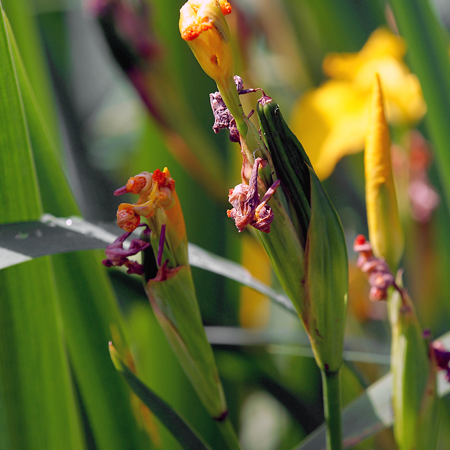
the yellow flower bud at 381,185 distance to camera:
23.6 centimeters
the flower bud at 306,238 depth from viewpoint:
20.6 centimeters
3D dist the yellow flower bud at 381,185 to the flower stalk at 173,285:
7.6 centimeters
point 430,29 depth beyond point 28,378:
10.3 centimeters
